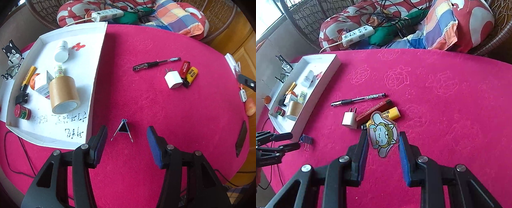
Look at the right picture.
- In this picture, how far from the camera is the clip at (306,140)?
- The depth is 272 millimeters.
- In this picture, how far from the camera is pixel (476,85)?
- The depth is 216 millimeters.
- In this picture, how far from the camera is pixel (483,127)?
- The depth is 177 millimeters.
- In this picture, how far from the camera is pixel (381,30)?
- The depth is 424 millimeters.
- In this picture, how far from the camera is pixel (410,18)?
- The depth is 438 millimeters.
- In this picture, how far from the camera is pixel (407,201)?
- The depth is 165 millimeters.
